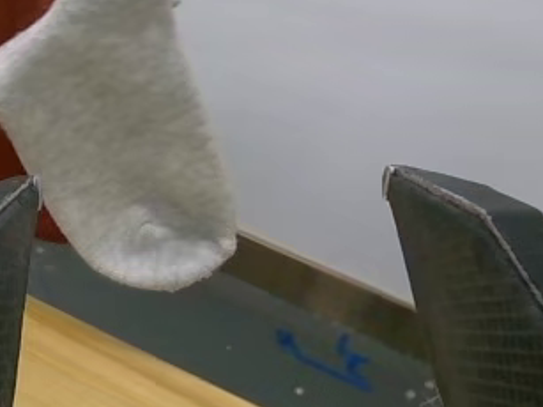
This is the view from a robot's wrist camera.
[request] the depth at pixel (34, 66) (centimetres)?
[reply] ~23.9 centimeters.
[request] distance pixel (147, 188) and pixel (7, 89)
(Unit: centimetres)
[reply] ~7.1 centimeters.
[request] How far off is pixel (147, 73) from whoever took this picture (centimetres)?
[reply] ~25.0 centimeters.
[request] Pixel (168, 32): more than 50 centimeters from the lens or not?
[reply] No.
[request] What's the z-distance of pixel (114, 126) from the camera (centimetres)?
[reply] ~26.1 centimeters.
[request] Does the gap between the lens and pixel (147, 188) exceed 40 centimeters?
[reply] No.
